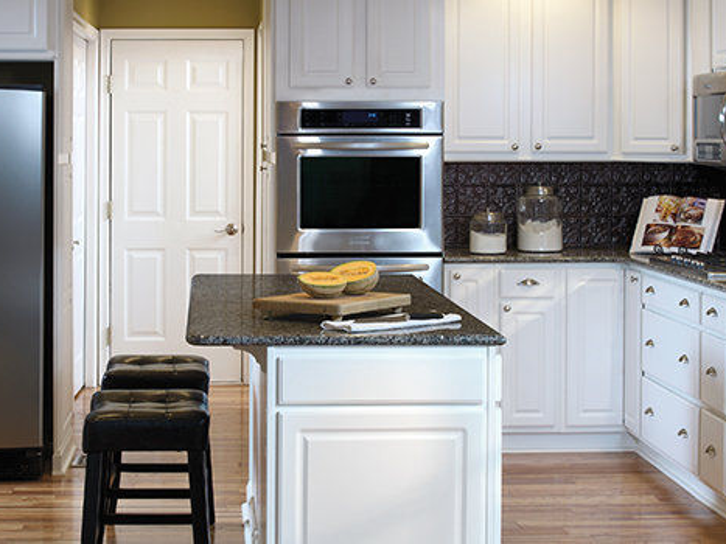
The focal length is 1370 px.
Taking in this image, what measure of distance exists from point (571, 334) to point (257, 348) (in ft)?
8.52

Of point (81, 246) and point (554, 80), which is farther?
point (81, 246)

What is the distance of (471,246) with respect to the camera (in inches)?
236

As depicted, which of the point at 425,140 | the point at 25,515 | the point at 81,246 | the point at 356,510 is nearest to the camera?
the point at 356,510

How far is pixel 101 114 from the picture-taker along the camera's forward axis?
7.23m

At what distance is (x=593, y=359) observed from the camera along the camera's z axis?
19.1 ft

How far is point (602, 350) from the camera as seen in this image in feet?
19.1

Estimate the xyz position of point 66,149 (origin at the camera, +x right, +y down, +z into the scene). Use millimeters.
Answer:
(-1188, -488, 5466)

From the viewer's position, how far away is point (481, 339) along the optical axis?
3357 millimetres

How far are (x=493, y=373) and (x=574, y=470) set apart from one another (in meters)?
2.31

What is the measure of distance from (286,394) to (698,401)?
2.14 m

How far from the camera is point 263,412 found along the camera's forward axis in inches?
143

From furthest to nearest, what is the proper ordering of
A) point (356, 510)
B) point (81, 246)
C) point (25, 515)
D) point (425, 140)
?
point (81, 246), point (425, 140), point (25, 515), point (356, 510)

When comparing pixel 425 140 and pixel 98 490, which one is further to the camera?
pixel 425 140

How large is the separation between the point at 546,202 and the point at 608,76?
599mm

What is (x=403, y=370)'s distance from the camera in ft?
11.0

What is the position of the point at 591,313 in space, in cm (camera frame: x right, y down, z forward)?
(96, 17, 579)

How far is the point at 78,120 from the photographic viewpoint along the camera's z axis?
7034 mm

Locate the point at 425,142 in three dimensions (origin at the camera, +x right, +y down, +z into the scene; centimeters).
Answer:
(26, -54, 568)

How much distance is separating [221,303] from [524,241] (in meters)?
2.31

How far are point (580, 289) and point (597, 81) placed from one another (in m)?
0.91

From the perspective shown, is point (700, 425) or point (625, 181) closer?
point (700, 425)

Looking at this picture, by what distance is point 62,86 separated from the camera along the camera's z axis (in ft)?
17.6
